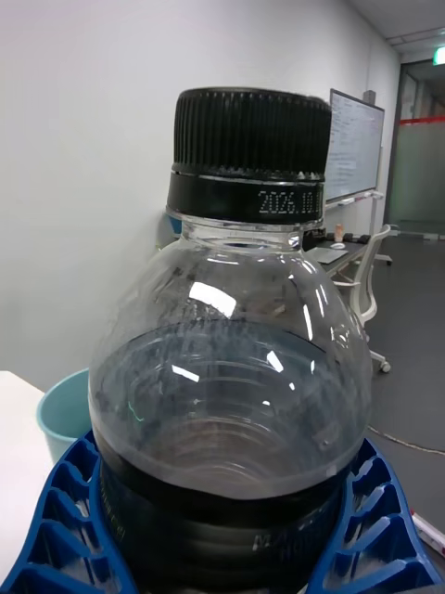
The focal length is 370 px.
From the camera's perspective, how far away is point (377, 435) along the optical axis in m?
1.824

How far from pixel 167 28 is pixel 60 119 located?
847mm

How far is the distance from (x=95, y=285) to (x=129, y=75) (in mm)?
1017

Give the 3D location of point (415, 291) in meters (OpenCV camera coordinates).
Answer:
(2.028, -0.082, 3.723)

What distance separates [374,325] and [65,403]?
295.1cm

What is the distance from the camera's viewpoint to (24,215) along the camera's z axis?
1.447 metres

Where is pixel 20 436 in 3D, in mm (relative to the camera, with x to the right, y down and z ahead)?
(-391, 271, 713)

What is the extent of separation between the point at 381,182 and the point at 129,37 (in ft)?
16.229

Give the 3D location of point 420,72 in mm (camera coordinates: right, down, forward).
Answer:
(3082, -3465, 5489)

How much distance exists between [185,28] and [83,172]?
1060mm

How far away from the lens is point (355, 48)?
12.892ft

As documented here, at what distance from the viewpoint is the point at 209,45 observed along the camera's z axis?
2127 mm

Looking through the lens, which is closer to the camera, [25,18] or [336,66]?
[25,18]

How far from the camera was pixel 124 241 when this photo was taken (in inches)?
73.78

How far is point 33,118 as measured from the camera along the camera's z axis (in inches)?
55.47

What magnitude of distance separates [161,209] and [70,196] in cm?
56.2

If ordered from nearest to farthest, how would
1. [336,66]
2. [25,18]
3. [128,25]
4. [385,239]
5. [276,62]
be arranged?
[25,18]
[128,25]
[276,62]
[336,66]
[385,239]

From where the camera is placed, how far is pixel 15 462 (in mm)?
648

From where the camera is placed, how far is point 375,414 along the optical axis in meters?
1.979

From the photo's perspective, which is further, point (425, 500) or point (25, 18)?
point (425, 500)

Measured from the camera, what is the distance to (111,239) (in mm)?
1807

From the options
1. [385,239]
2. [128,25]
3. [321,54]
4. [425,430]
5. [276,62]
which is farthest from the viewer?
[385,239]

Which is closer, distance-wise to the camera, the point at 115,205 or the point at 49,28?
the point at 49,28
